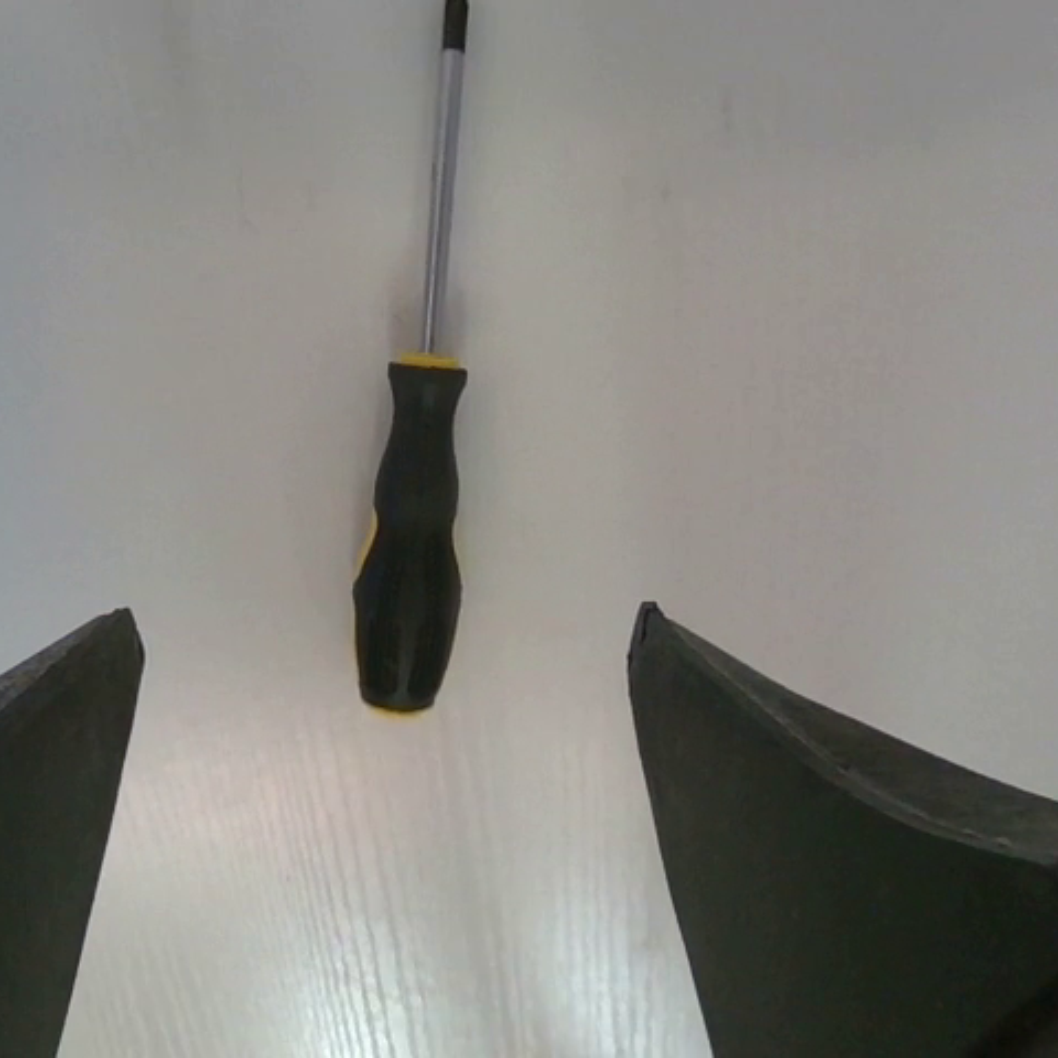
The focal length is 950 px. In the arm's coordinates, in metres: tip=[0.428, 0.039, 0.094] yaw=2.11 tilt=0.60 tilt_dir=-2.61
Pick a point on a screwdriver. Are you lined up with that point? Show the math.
Screwdriver: at (406, 594)
Spot straight below the gripper: (381, 524)
Gap right in the picture ~ 0.005 m
Gap up in the picture ~ -0.015 m
Picture right, in the arm's axes = (cos(yaw), sin(yaw)) = (cos(2.11), sin(2.11)) = (-0.513, 0.858)
Picture up, in the arm's axes = (-sin(yaw), cos(yaw)) = (-0.858, -0.513)
Move = gap right * picture right + gap up * picture up = 0.005 * (-0.513, 0.858) + (-0.015) * (-0.858, -0.513) = (0.010, 0.012) m
Target = tip + move = (0.428, 0.039) + (0.010, 0.012) = (0.438, 0.051) m
Distance to move = sqrt(0.010**2 + 0.012**2) = 0.016 m
Lined up (within 0.02 m)? 0.016 < 0.02, so yes
